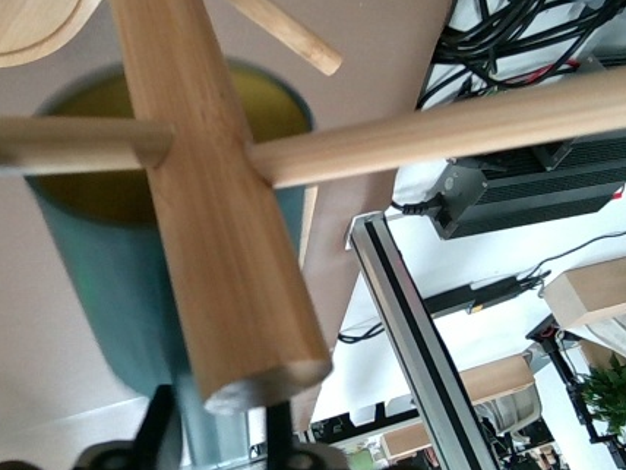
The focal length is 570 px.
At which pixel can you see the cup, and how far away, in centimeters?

(114,293), 12 cm

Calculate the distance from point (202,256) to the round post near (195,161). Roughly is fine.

It comes to 2 cm.

